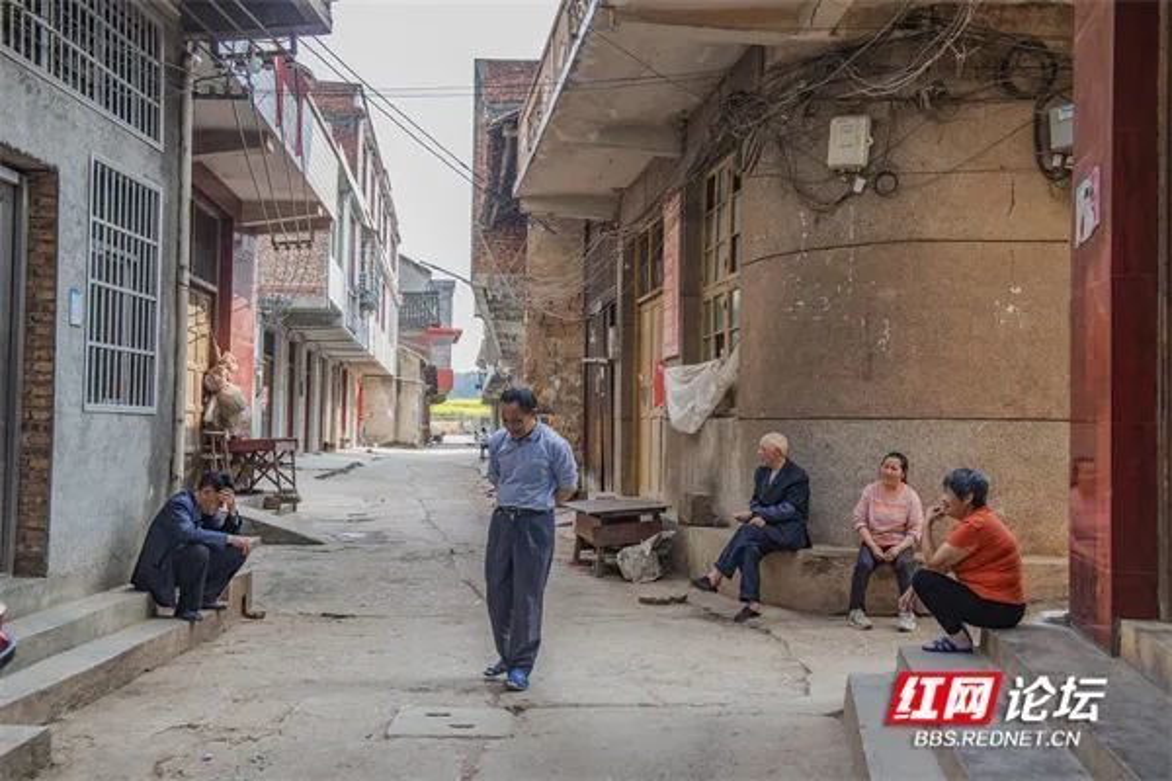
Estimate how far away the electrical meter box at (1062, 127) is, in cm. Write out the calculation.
Edges: (1061, 103), (1061, 152)
Physical span ~ 34.4 cm
Apparent span = 152 - 103 = 49 px
Focal length ~ 1130 px
Distance = focal length * physical span / apparent span = 1130 * 34.4 / 49 = 793.3 cm
